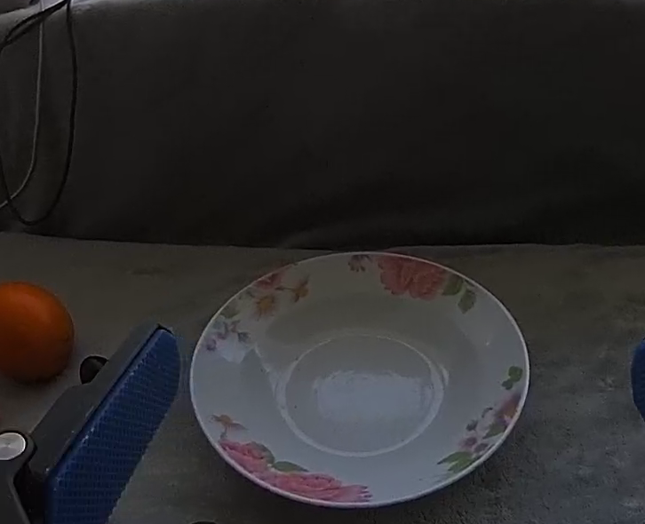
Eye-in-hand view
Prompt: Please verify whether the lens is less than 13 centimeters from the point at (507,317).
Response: nope

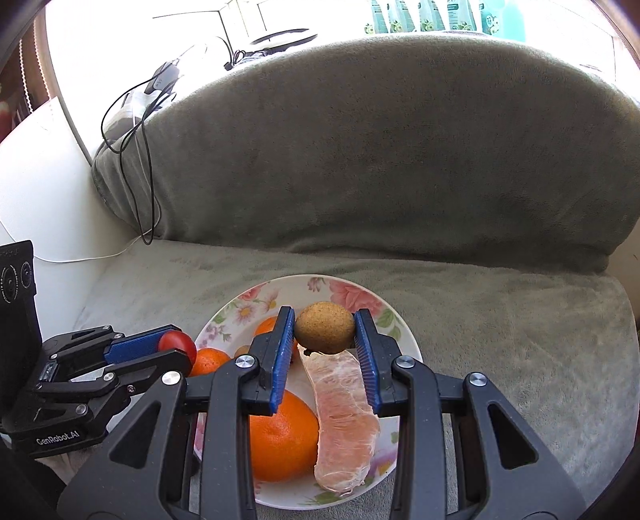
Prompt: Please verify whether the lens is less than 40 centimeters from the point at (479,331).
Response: yep

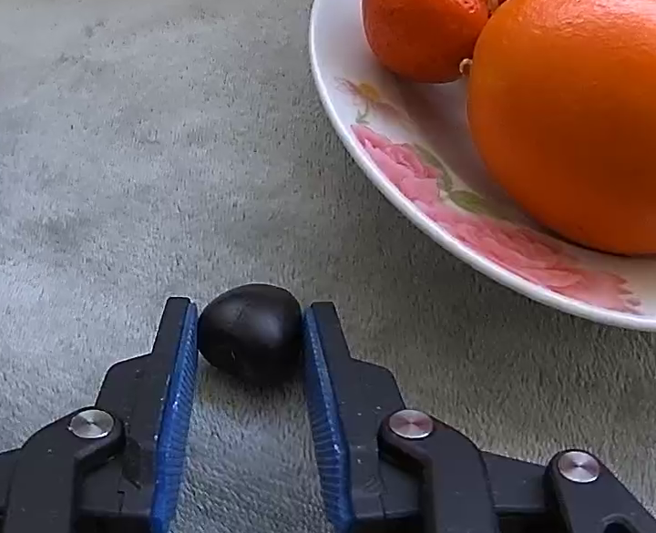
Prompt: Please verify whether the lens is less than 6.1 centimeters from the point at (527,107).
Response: nope

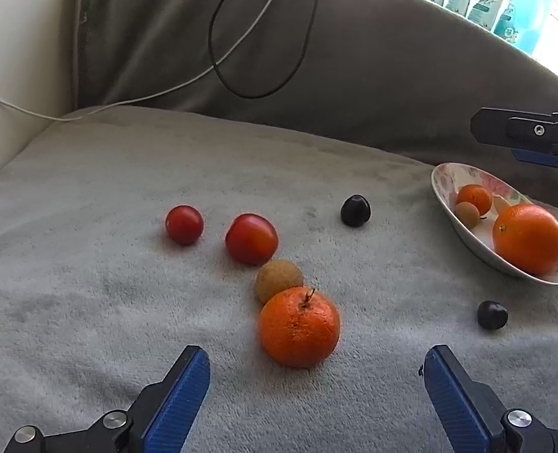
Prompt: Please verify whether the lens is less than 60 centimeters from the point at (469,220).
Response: yep

